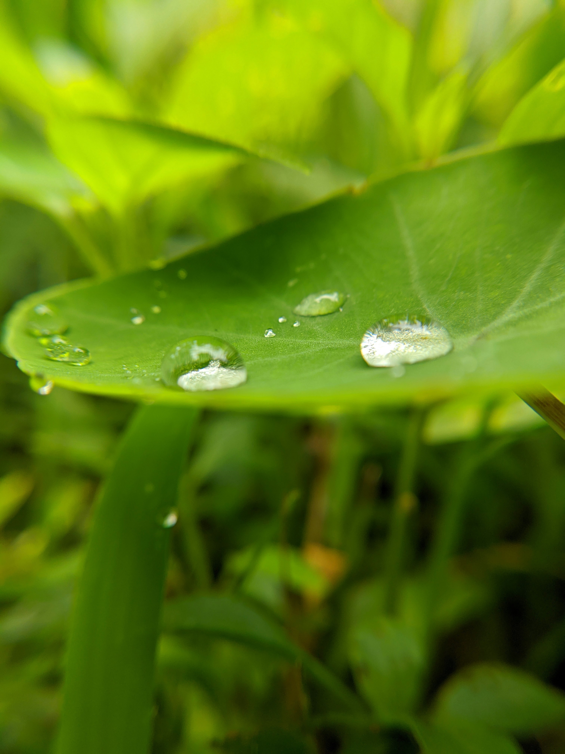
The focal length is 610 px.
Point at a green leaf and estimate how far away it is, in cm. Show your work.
Location: (247, 633)
Edge pixels: (169, 602), (360, 704)
Apparent span = √((360 - 169)² + (704 - 602)²) = 217 px
Physical span ≈ 1.9 cm
Depth = focal length × physical span / apparent span = 610 × 1.9 / 217 = 5.3 cm
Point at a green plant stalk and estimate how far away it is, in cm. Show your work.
Location: (401, 512)
Edge pixels: (387, 611), (416, 409)
Apparent span = √((416 - 387)² + (611 - 409)²) = 204 px
Physical span ≈ 2.5 cm
Depth = focal length × physical span / apparent span = 610 × 2.5 / 204 = 7.5 cm
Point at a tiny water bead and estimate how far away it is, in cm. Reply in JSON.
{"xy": [404, 341], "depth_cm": 4.1}
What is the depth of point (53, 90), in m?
0.072
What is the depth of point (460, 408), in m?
0.081
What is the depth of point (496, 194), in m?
0.051
